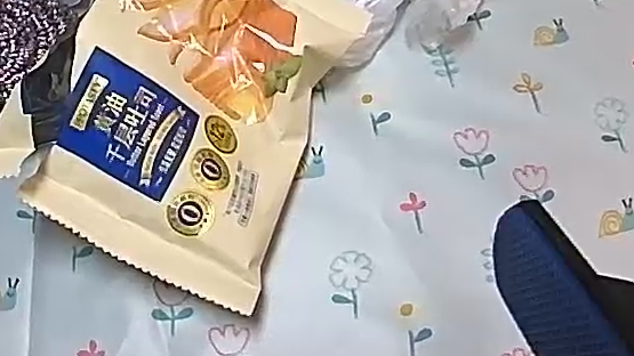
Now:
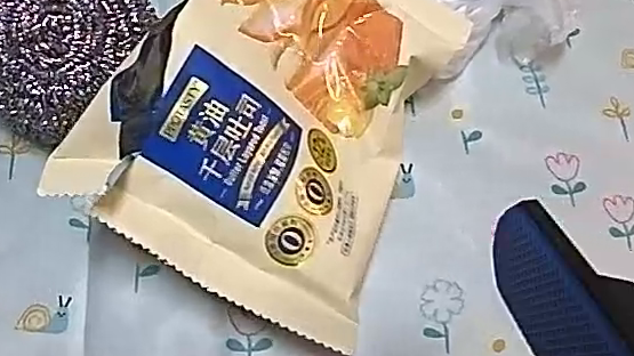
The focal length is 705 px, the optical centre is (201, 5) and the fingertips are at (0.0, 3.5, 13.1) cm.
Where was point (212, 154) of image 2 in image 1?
[114, 140]
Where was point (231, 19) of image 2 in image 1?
[130, 24]
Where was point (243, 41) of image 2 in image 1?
[142, 42]
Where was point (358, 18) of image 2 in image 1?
[254, 15]
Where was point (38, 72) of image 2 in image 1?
out of view
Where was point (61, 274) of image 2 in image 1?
[11, 260]
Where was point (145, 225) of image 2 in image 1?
[66, 207]
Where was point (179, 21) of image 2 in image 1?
[82, 27]
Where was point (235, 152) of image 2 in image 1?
[135, 137]
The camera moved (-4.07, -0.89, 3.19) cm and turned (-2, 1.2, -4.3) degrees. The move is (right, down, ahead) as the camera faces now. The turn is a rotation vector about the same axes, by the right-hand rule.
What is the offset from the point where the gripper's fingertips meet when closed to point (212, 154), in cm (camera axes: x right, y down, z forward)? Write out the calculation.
In image 1: (114, 140)
Lens distortion: small
Corrected for the turn = (114, 140) rotated by (2, -1.2, 4.3) degrees = (91, 108)
Disparity in x = 91 - 212 = -121 px
Pixels from centre = 91 - 201 = -110 px
Depth = (focal length × move right - pixels from centre × move ahead) / disparity = (705 × (-4.07) - (-110) × 3.19) / (-121) = (-2869.35 - (-350.9)) / (-121) = -2518.45 / (-121) = 20.8 cm
Right of the camera = (x - centre x) × depth / focal length = (212 - 201) × 20.8 / 705 = 0.3 cm
Down from the camera = (y - centre y) × depth / focal length = (154 - 5) × 20.8 / 705 = 4.4 cm
Offset = (right, down, depth) - fingertips = (0.3, 4.4, 20.8) - (0.0, 3.5, 13.1) = (0.3, 0.9, 7.7) cm
Would the fingertips close on that exact spot? no
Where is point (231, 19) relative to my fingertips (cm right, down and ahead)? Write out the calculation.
In image 1: (130, 24)
Lens distortion: small
Corrected for the turn = (130, 24) rotated by (2, -1.2, 4.3) degrees = (115, -7)
Disparity in x = 115 - 231 = -116 px
Pixels from centre = 115 - 201 = -86 px
Depth = (focal length × move right - pixels from centre × move ahead) / disparity = (705 × (-4.07) - (-86) × 3.19) / (-116) = (-2869.35 - (-274.34)) / (-116) = -2595.01 / (-116) = 22.4 cm
Right of the camera = (x - centre x) × depth / focal length = (231 - 201) × 22.4 / 705 = 1.0 cm
Down from the camera = (y - centre y) × depth / focal length = (19 - 5) × 22.4 / 705 = 0.4 cm
Offset = (right, down, depth) - fingertips = (1.0, 0.4, 22.4) - (0.0, 3.5, 13.1) = (1.0, -3.1, 9.3) cm
Would the fingertips close on that exact spot? no
